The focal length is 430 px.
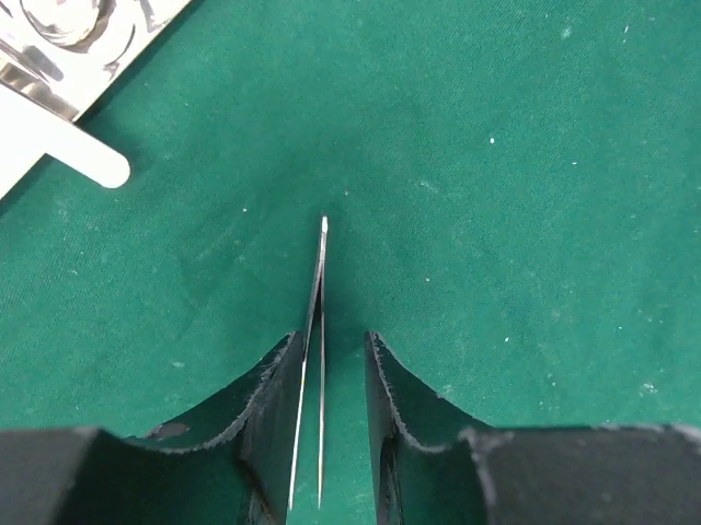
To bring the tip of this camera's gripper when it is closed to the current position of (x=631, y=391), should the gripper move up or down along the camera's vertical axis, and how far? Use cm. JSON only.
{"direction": "down", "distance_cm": 3.0}

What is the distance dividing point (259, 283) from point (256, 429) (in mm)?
76

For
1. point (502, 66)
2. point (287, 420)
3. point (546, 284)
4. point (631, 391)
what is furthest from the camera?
point (631, 391)

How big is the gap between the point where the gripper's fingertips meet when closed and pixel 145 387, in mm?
72

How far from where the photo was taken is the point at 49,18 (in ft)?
0.349

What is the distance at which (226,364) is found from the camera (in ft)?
0.507

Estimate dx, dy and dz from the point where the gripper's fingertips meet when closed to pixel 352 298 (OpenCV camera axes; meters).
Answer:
(0.006, -0.013, 0.003)

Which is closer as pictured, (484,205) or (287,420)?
(287,420)

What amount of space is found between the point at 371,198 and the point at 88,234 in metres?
0.089

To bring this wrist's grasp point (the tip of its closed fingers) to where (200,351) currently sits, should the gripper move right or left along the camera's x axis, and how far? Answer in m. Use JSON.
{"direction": "left", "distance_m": 0.048}

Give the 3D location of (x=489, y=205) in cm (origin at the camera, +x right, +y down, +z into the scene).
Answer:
(4.4, -2.1, 14.4)

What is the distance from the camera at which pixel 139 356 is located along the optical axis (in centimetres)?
14.9

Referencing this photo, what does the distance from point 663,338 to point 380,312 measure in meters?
0.121

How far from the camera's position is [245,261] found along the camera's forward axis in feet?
0.463

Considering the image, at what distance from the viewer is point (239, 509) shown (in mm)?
62

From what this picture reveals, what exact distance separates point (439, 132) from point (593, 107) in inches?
2.01

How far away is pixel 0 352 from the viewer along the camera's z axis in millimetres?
142

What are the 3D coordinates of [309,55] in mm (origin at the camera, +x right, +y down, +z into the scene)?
(-14, -60, 121)

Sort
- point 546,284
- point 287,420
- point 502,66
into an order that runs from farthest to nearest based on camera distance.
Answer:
point 546,284 > point 502,66 > point 287,420

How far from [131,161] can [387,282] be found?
8.9 cm

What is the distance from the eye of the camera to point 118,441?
0.118ft

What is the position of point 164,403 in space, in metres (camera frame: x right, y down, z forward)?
(-0.072, 0.051, 0.157)

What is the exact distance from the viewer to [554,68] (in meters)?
0.130

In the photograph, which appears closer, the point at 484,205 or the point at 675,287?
the point at 484,205

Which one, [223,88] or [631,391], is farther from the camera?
[631,391]

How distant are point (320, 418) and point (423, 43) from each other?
13.7 cm

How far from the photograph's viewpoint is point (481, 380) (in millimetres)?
172
